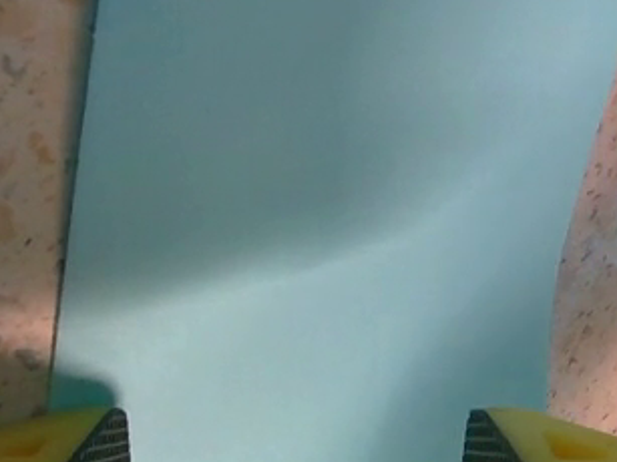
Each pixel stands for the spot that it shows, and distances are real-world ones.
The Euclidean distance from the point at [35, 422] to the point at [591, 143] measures 0.106 m.
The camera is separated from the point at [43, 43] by 0.065 m.
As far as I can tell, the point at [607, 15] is 0.124 m from the camera.
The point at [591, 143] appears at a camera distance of 0.142 m.
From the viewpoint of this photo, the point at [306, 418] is 0.123 m away.
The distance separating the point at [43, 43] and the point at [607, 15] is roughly 0.094 m.
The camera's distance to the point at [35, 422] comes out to 0.084 m.
